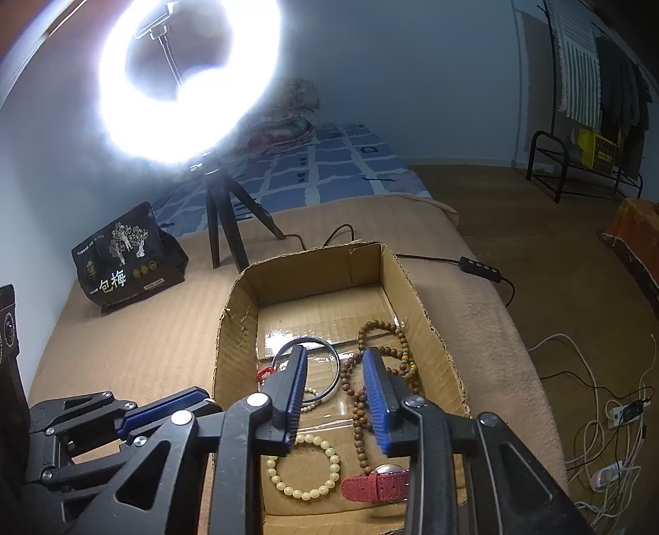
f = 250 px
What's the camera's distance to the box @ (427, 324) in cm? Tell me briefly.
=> The box @ (427, 324) sits 19.5cm from the camera.
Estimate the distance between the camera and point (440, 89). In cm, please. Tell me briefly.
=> Point (440, 89) sits 108.8cm from the camera.
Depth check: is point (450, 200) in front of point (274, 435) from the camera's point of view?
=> No.
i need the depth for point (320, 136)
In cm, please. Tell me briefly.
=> The image puts point (320, 136) at a depth of 106.1cm.
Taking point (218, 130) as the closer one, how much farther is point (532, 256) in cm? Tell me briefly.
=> Depth-wise, point (532, 256) exceeds point (218, 130) by 53.2cm.
